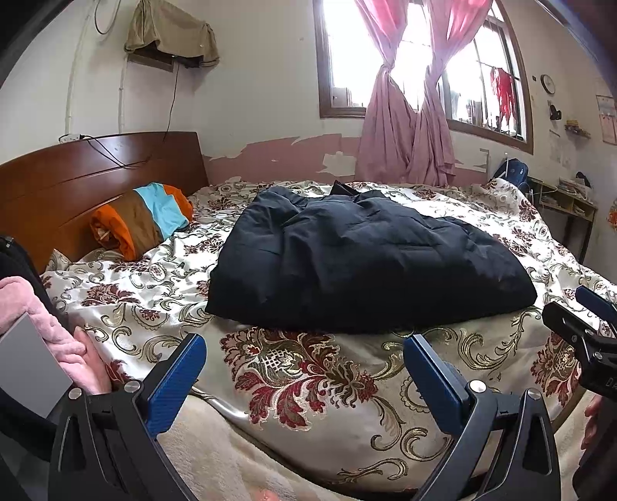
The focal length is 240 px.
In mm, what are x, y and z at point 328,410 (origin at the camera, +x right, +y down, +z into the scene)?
(24, 146, 212)

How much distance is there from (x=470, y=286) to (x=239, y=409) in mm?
324

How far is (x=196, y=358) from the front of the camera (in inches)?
3.81

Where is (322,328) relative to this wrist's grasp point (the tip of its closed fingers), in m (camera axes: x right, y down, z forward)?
(0.023, 0.045, 0.175)

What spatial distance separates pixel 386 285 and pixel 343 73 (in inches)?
62.12

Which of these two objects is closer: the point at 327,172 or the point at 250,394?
the point at 250,394

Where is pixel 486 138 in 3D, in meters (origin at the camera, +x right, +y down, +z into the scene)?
(1.310, -0.939, 1.140)

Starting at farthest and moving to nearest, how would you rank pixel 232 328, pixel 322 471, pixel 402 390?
pixel 232 328 > pixel 402 390 > pixel 322 471

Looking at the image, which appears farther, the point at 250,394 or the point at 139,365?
the point at 139,365

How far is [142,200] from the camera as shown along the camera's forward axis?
755 mm

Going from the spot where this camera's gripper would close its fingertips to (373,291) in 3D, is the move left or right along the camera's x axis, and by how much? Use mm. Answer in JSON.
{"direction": "right", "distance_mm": 84}

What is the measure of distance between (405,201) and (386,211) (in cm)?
83.6

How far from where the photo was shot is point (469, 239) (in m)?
0.342

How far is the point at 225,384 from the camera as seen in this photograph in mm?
233

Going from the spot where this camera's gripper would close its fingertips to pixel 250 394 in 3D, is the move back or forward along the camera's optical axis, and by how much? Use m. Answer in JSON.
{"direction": "forward", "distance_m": 0.088}

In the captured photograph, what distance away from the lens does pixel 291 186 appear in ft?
4.116

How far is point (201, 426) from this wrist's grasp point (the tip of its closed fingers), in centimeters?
15.3

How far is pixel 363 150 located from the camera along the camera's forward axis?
133.6 cm

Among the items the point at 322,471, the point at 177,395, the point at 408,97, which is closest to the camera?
the point at 177,395

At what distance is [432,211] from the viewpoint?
28.51 inches

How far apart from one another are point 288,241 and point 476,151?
1701 millimetres

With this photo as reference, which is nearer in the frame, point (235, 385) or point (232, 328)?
point (235, 385)

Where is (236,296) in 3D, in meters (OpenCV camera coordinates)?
(-0.084, 0.035, 0.283)

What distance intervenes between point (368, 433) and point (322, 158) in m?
1.510

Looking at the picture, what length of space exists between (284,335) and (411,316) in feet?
0.554

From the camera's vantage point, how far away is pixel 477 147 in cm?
118.3

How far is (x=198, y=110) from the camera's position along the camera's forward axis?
1303 millimetres
